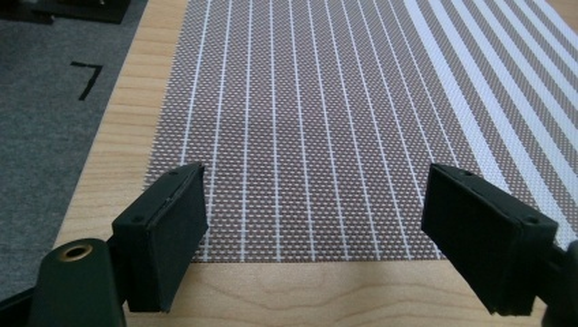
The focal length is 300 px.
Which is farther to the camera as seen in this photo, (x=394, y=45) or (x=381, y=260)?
(x=394, y=45)

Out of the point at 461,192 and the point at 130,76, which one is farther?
the point at 130,76

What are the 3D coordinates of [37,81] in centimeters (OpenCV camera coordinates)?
(-79.8, -26.3, 93.1)

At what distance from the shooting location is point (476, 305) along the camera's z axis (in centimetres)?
11.0

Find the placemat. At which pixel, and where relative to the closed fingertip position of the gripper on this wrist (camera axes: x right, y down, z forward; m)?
(321, 136), offset (0.005, -0.020, 0.026)

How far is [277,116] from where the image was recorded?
14.2 centimetres

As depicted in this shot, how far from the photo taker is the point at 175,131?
128mm

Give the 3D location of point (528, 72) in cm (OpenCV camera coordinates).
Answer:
(16.2, -6.2, 19.9)

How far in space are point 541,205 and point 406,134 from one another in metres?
0.071

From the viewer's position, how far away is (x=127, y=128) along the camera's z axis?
125 millimetres

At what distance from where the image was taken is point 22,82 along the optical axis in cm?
92.0

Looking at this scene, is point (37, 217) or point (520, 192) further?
point (37, 217)

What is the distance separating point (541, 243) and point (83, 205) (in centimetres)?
13.4

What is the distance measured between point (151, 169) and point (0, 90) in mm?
1149

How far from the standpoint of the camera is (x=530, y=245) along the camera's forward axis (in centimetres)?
6.2

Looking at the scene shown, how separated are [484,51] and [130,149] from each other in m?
0.230

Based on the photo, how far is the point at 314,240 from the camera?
0.371ft

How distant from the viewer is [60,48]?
39.95 inches
